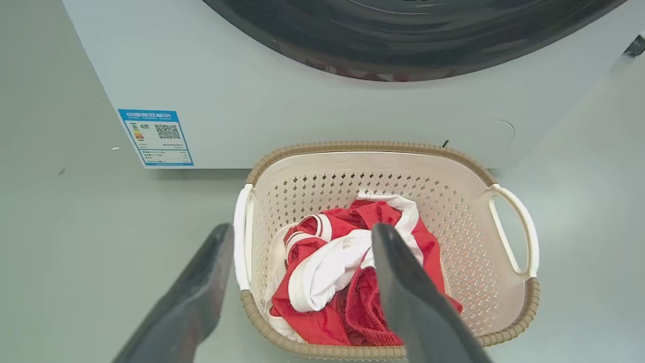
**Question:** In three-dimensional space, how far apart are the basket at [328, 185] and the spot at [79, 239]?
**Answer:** 357 mm

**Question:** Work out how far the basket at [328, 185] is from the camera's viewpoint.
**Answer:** 455 mm

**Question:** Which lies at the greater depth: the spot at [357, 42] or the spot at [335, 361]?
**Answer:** the spot at [335, 361]

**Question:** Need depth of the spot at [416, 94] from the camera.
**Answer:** 436 mm

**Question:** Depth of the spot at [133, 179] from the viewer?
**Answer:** 524 mm

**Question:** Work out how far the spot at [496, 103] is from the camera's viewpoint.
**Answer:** 465 mm

